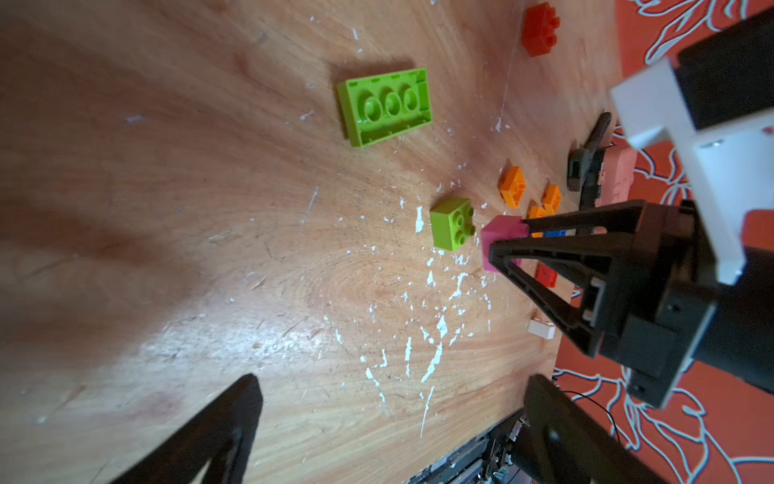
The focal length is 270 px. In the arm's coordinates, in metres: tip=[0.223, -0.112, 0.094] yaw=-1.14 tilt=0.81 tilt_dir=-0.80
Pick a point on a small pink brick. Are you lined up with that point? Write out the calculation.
Small pink brick: at (506, 227)
Going straight down, the gripper lands at: (290, 307)
Gap right in the image ≈ 0.139 m
Gap up in the image ≈ 0.031 m
Image right, in the arm's axes = (cos(yaw), sin(yaw)) = (cos(-1.14), sin(-1.14)) = (0.418, -0.909)
Image up, in the arm's axes = (-sin(yaw), cos(yaw)) = (0.909, 0.418)
Move = gap right × image right + gap up × image up = 0.139 × (0.418, -0.909) + 0.031 × (0.909, 0.418) = (0.086, -0.113) m
Goal = tip + move = (0.223, -0.112) + (0.086, -0.113) = (0.309, -0.225) m
Distance to move = √(0.086² + (-0.113)²) = 0.142 m
Lined up (within 0.02 m)? 0.142 ≥ 0.02, so no
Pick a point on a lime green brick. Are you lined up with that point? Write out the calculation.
Lime green brick: at (385, 103)
Going straight down, the gripper lands at: (290, 307)
Gap right in the image ≈ 0.059 m
Gap up in the image ≈ 0.105 m
Image right, in the arm's axes = (cos(yaw), sin(yaw)) = (cos(-1.14), sin(-1.14)) = (0.418, -0.909)
Image up, in the arm's axes = (-sin(yaw), cos(yaw)) = (0.909, 0.418)
Move = gap right × image right + gap up × image up = 0.059 × (0.418, -0.909) + 0.105 × (0.909, 0.418) = (0.120, -0.010) m
Goal = tip + move = (0.223, -0.112) + (0.120, -0.010) = (0.343, -0.122) m
Distance to move = √(0.120² + (-0.010)²) = 0.120 m
Lined up (within 0.02 m)? 0.120 ≥ 0.02, so no
